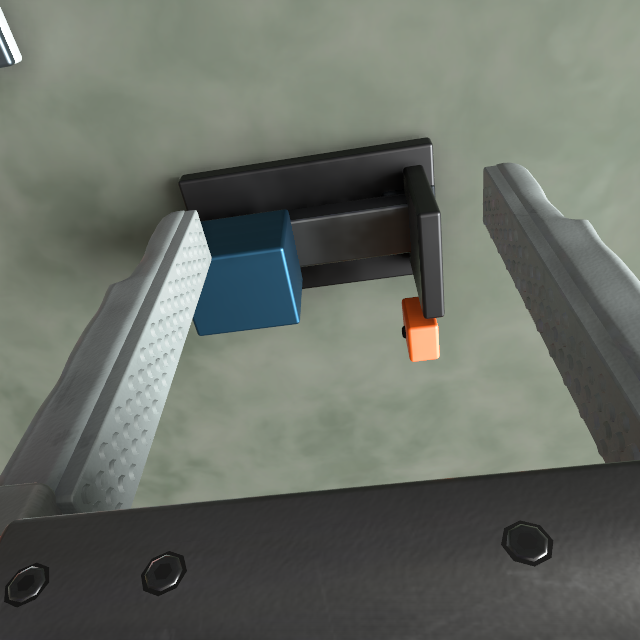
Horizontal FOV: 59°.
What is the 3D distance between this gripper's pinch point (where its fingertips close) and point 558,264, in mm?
70

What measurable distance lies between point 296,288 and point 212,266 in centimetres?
4.6

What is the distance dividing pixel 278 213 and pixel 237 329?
65 millimetres

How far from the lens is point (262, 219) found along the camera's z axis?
0.296 metres

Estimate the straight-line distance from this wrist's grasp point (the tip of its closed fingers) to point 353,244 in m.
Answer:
0.152

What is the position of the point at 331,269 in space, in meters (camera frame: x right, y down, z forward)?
(0.007, -0.031, 0.344)

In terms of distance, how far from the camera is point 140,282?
13.2 centimetres

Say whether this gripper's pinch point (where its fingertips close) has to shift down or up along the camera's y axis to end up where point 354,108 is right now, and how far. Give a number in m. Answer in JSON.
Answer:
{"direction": "up", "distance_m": 0.081}

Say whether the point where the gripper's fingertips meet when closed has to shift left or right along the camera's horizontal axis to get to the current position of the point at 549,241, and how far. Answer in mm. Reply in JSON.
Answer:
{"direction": "right", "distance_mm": 42}

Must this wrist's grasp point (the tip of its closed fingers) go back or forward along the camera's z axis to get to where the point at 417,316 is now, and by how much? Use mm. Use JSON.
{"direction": "forward", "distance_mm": 134}

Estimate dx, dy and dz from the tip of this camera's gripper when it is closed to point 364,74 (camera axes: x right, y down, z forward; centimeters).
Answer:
(1.7, -9.5, 12.5)

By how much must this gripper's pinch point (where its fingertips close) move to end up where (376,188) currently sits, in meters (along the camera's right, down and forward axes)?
(0.025, -0.042, 0.148)

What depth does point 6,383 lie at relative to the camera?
41.7 centimetres

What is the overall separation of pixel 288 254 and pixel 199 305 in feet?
0.171

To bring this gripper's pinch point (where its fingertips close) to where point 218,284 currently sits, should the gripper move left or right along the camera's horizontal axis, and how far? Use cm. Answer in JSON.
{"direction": "left", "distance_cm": 5.6}

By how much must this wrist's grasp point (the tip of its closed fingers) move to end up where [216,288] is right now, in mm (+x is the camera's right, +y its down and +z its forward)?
(-57, 15, 116)

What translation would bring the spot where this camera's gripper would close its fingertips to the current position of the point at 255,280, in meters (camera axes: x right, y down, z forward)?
(-0.037, 0.011, 0.113)

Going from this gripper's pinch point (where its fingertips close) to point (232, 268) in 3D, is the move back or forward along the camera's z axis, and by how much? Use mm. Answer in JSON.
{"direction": "forward", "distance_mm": 109}

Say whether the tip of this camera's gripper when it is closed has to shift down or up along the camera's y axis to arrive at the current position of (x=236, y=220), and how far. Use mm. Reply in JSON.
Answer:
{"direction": "up", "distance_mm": 22}

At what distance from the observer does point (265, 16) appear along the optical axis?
0.275m
